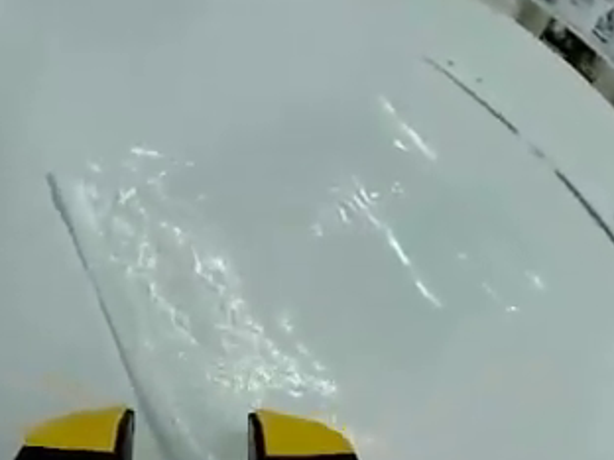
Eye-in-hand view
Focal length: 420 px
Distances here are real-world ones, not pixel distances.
<question>How distant is point x=280, y=246 from point x=382, y=187? Tell me briefly.</question>
<answer>The estimated distance from point x=280, y=246 to point x=382, y=187 is 80 mm.</answer>
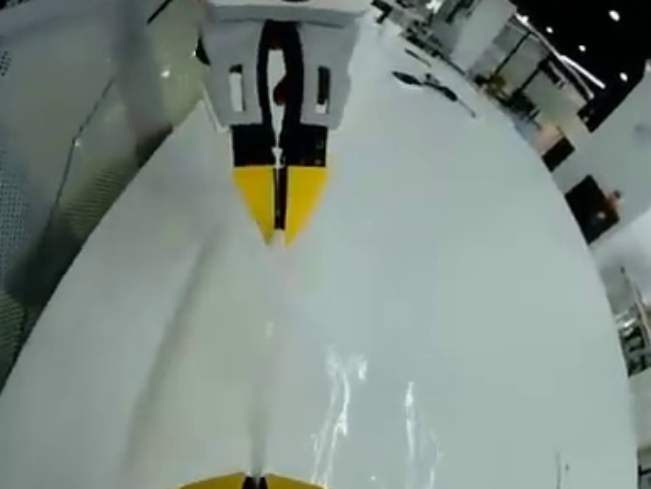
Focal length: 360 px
<question>How distant is point x=236, y=412 from point x=302, y=252? Tell me briefly.</question>
<answer>The estimated distance from point x=236, y=412 to point x=302, y=252 is 146 mm.</answer>
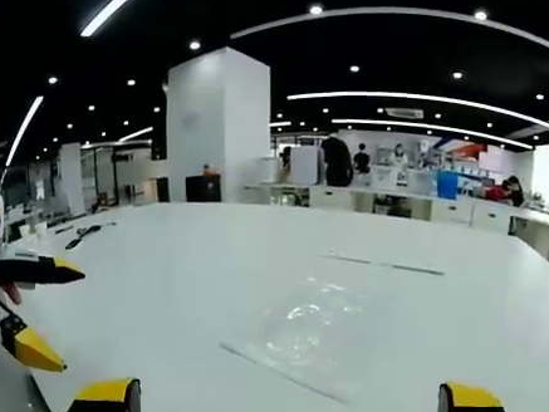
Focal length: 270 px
<question>How distant is point x=408, y=109 from point x=170, y=320? Tell me briefly.</question>
<answer>The estimated distance from point x=408, y=109 to point x=170, y=320 is 6439 mm.</answer>
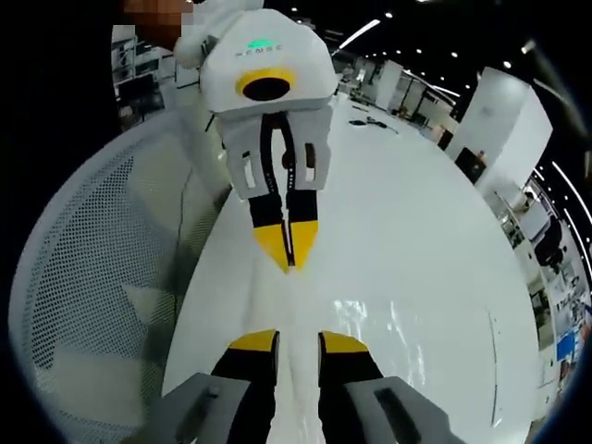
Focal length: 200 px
<question>How distant is point x=270, y=302 from point x=429, y=284? Tell me briefly.</question>
<answer>The estimated distance from point x=270, y=302 to point x=429, y=284 is 263 mm.</answer>
